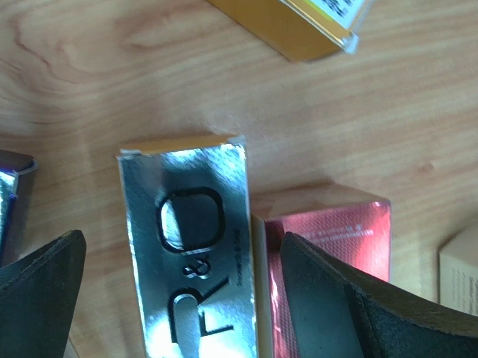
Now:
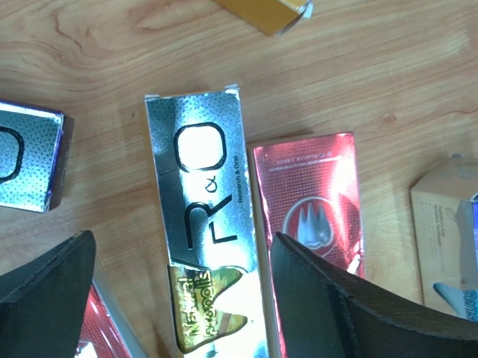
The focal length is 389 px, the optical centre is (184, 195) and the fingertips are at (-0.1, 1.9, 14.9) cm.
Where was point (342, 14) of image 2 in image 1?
[384, 38]
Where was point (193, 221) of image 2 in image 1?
[179, 311]
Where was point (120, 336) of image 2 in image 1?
out of view
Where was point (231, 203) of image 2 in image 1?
[227, 287]
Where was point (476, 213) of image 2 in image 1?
out of view
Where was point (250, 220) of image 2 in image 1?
[251, 306]
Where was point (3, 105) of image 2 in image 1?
out of view
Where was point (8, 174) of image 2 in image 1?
out of view
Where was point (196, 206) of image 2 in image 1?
[182, 292]
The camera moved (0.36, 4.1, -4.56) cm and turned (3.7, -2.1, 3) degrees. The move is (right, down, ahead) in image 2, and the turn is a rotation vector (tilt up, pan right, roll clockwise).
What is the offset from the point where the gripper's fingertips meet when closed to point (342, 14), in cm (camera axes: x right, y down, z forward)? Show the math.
Match in image 1: (384, 38)
Lens distortion: small
Corrected for the turn = (384, 38) rotated by (-3.7, 2.1, -3) degrees = (389, 53)
Disparity in x = 389 - 342 = 47 px
Pixels from centre = 389 - 184 = 205 px
Depth = (focal length * move right - pixels from centre * move ahead) / disparity = (389 * 0.36 - 205 * (-4.56)) / 47 = (140.04 - (-934.8)) / 47 = 1074.84 / 47 = 22.9 cm
Right of the camera ~ 9.5 cm
Down from the camera ~ -10.9 cm
From the fingertips = (right, down, depth) - fingertips = (9.5, -10.9, 22.9) - (-0.1, 1.9, 14.9) = (9.6, -12.8, 8.0) cm
Is that point where the fingertips would close? no
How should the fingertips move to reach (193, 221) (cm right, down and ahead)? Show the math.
Match in image 1: (179, 311)
Lens distortion: small
Corrected for the turn = (179, 311) rotated by (-3.7, 2.1, -3) degrees = (200, 339)
Disparity in y = 339 - 221 = 118 px
Pixels from centre = 339 - 195 = 144 px
Depth = (focal length * move down - pixels from centre * move ahead) / disparity = (389 * 4.1 - 144 * (-4.56)) / 118 = (1594.9 - (-656.64)) / 118 = 2251.54 / 118 = 19.1 cm
Right of the camera = (x - centre x) * depth / focal length = (193 - 184) * 19.1 / 389 = 0.4 cm
Down from the camera = (y - centre y) * depth / focal length = (221 - 195) * 19.1 / 389 = 1.3 cm
From the fingertips = (right, down, depth) - fingertips = (0.4, 1.3, 19.1) - (-0.1, 1.9, 14.9) = (0.5, -0.6, 4.2) cm
Is that point where the fingertips would close? no
